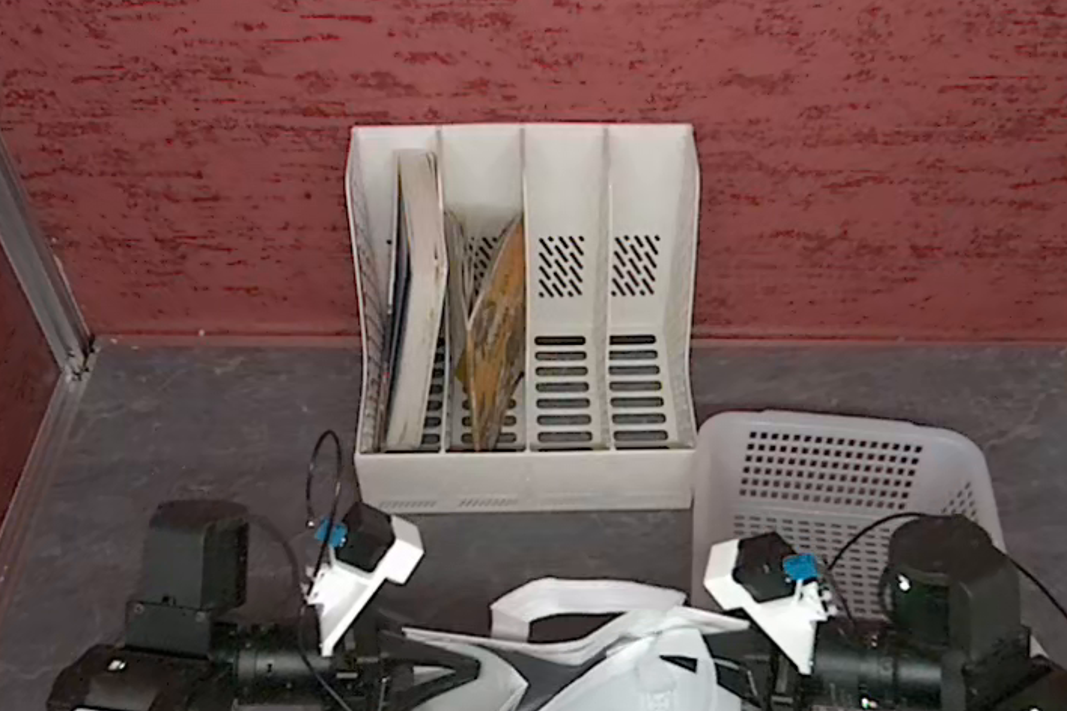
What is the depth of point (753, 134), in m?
1.06
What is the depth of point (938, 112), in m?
1.04
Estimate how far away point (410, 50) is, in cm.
98.8
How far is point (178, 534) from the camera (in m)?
0.63
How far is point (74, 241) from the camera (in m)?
1.17
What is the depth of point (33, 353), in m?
1.20
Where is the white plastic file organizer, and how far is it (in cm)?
(522, 295), 103.8 cm
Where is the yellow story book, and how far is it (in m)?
(488, 273), 0.970 m
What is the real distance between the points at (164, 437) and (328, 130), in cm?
36.5
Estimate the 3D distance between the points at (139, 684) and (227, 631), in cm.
8.8
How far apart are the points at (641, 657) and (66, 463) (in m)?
0.72
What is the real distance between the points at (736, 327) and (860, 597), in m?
0.64
